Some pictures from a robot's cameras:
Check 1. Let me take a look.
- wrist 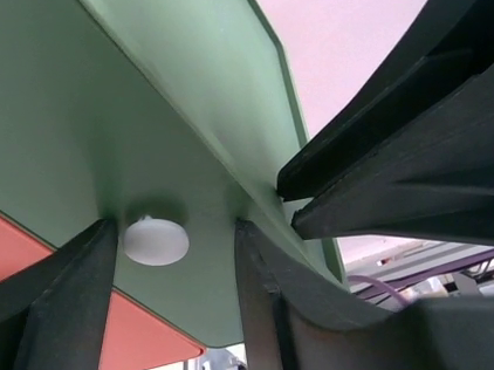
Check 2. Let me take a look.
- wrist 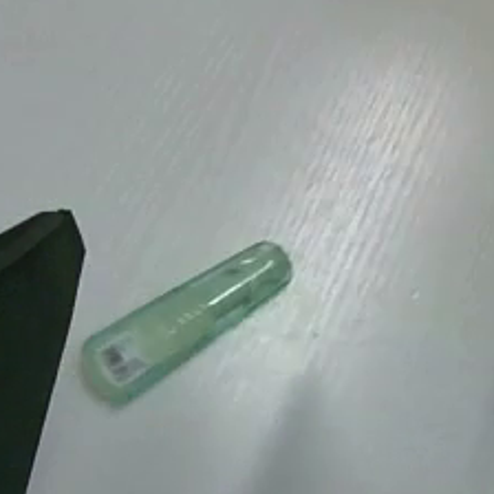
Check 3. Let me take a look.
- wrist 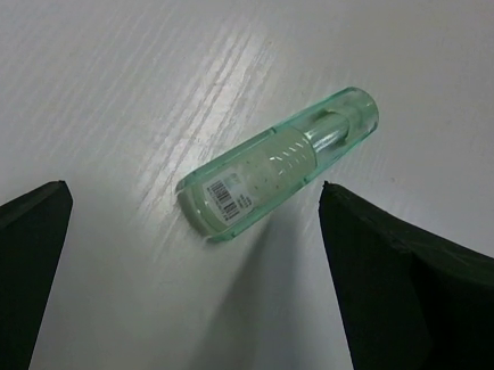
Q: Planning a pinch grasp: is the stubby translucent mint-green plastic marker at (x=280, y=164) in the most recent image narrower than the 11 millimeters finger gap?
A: No
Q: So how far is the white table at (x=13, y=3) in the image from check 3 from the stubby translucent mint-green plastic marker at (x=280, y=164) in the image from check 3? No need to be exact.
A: Close to 113 millimeters.
